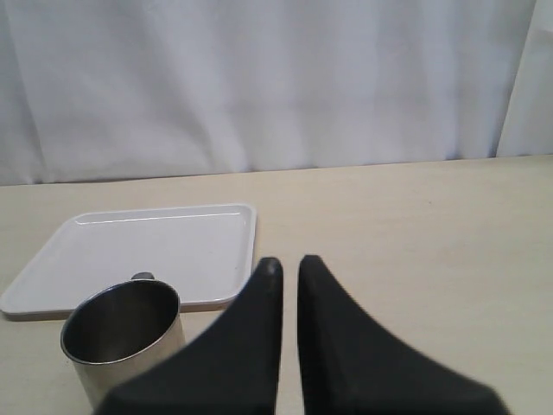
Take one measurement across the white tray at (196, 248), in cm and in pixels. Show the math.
Real size ~ 27.5 cm
Opposite edges: (28, 263), (251, 255)
Apparent size = sqrt((251 - 28)**2 + (263 - 255)**2) = 223 px
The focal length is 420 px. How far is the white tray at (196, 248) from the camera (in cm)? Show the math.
Depth = focal length * real size / apparent size = 420 * 27.5 / 223 = 51.8 cm
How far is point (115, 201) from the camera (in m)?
0.677
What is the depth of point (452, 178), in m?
0.669
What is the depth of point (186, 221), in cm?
60.0
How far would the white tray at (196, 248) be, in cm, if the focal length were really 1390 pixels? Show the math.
Depth = focal length * real size / apparent size = 1390 * 27.5 / 223 = 171.4 cm
